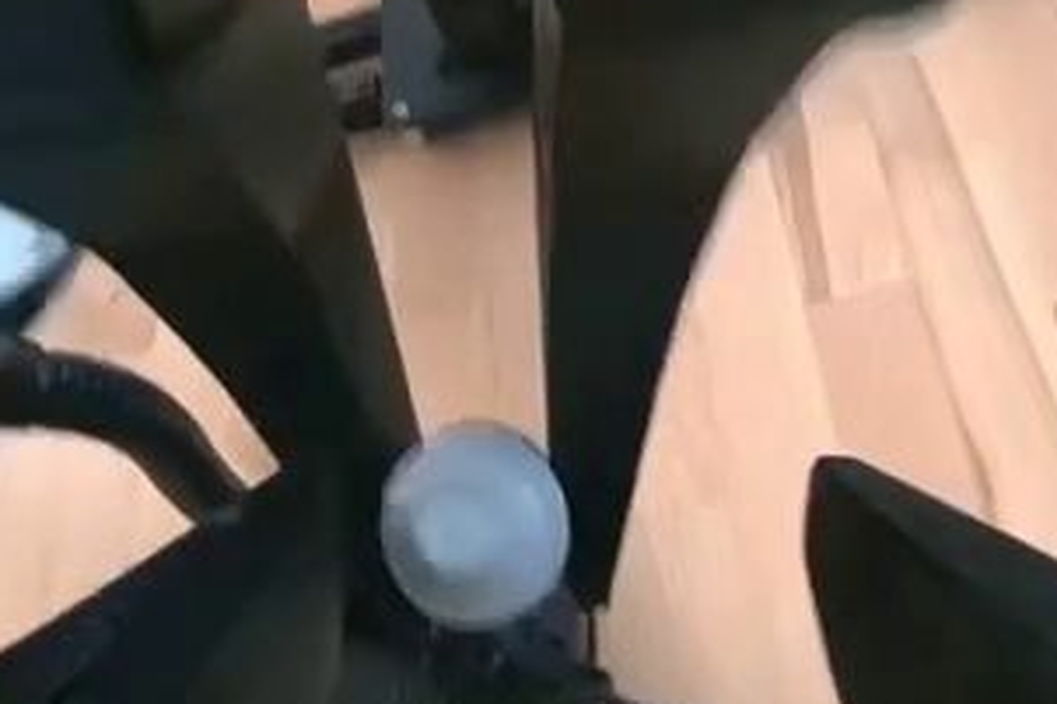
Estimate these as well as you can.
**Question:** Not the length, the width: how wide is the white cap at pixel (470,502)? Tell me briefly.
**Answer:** The white cap at pixel (470,502): about 17 mm.

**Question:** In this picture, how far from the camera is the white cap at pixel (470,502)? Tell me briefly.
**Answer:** Estimated at 101 mm.

